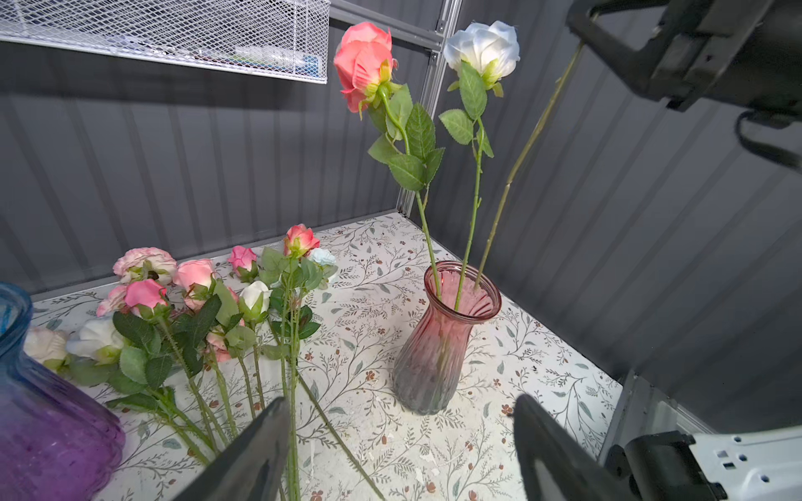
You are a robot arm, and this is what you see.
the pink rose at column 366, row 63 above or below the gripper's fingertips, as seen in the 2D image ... above
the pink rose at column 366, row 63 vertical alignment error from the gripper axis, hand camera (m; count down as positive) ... -0.12
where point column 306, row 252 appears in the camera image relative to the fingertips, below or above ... above
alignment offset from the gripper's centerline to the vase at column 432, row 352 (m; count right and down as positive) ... [0.04, 0.19]
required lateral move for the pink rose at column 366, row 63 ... left
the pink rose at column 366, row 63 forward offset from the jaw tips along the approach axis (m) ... 0.29
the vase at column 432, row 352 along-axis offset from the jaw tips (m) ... 0.21
